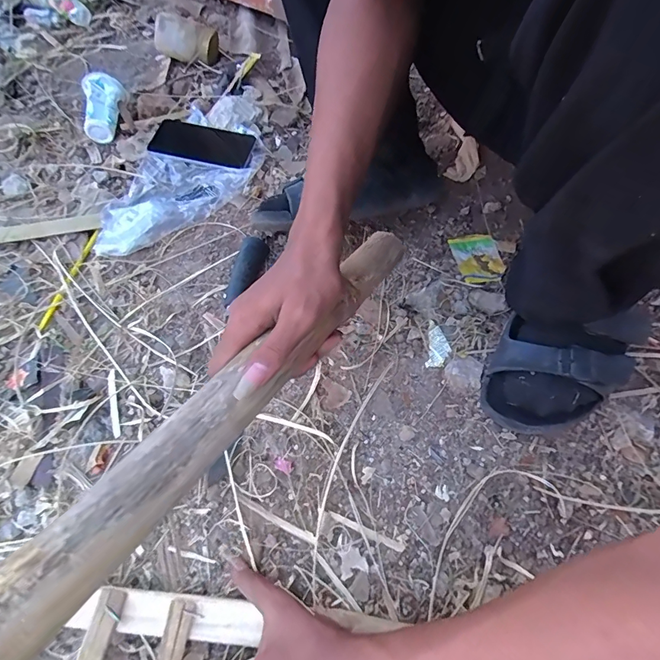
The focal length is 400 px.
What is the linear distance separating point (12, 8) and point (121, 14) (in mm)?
259

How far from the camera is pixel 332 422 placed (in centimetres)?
41.7

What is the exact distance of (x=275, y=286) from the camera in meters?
0.285

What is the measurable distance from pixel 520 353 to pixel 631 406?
0.390 ft

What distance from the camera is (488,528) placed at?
0.365m

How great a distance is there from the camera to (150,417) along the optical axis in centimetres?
41.8

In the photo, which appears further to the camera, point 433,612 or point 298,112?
point 298,112

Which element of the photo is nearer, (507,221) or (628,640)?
(628,640)

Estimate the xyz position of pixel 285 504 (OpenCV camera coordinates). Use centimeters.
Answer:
(-4.2, 16.3, 37.9)

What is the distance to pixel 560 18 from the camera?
0.317 m

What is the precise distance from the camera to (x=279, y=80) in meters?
0.755

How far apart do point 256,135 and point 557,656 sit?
70.7 centimetres

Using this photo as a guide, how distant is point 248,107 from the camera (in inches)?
26.73

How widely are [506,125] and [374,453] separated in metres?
0.358

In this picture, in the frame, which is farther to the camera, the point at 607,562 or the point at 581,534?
the point at 581,534

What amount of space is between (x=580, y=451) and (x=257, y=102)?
0.698 meters

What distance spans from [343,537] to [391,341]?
0.687 ft

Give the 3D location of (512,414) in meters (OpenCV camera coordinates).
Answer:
(0.175, 0.080, 0.388)

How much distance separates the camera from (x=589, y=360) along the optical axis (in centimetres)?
37.6

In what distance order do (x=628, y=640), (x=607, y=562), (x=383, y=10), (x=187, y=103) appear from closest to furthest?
1. (x=628, y=640)
2. (x=607, y=562)
3. (x=383, y=10)
4. (x=187, y=103)

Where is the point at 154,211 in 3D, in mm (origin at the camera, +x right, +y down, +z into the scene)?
(-246, -165, 555)

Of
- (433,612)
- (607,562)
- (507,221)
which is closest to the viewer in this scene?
(607,562)

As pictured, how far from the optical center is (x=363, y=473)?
15.34 inches
